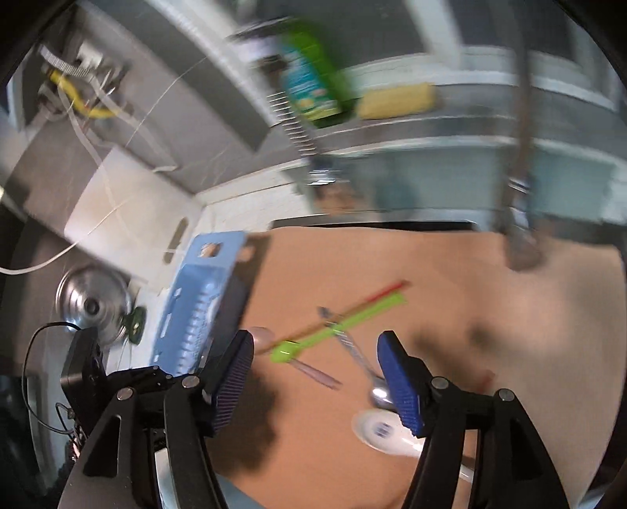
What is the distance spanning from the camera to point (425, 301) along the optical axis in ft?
0.76

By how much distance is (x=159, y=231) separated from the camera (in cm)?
56.0

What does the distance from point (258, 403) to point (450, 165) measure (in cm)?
38.4

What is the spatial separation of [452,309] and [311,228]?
0.772 ft

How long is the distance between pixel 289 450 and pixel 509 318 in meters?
0.28

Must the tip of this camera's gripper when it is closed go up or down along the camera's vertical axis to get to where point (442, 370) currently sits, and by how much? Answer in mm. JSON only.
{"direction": "down", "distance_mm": 59}

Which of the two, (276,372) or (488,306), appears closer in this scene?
(488,306)

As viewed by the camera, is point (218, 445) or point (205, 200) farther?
point (205, 200)

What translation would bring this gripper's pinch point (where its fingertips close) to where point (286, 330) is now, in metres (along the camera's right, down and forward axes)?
(-0.037, 0.040, 0.178)

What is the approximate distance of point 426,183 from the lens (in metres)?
0.27

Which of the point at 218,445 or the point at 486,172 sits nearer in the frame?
the point at 486,172

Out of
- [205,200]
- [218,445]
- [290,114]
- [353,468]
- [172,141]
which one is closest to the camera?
[290,114]

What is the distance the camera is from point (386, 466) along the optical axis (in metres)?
0.18

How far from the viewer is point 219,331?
12.90 inches

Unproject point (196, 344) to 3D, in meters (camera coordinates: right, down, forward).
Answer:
(-0.235, 0.144, 0.426)

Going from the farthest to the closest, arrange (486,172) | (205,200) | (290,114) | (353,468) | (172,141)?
(205,200) → (172,141) → (486,172) → (353,468) → (290,114)

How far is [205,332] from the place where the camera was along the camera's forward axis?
307 mm

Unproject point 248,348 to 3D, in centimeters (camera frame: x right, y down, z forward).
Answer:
(-3.0, 3.5, 10.5)

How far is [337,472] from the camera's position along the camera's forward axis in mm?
194

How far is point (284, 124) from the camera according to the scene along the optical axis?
0.551 ft

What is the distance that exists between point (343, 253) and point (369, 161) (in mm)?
124

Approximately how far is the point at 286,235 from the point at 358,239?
0.427 feet

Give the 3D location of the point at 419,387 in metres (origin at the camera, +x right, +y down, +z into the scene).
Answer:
(0.037, 0.040, 0.072)

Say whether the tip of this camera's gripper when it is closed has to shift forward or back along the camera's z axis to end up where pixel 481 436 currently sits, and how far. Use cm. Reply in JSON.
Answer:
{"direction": "back", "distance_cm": 7.8}

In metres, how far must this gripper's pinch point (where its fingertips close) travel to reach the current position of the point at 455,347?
0.16

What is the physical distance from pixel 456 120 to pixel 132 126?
2.179 feet

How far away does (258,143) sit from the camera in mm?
457
